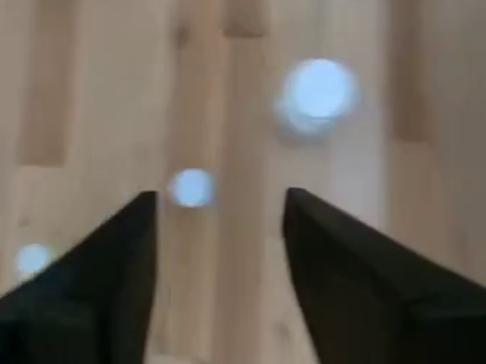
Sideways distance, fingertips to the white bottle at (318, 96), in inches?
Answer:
3.1 in to the right, approximately.
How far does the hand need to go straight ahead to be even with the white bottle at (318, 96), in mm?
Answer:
I'd say 196 mm.
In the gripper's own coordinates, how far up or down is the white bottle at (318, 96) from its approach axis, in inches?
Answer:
You'd move 1.1 in down.
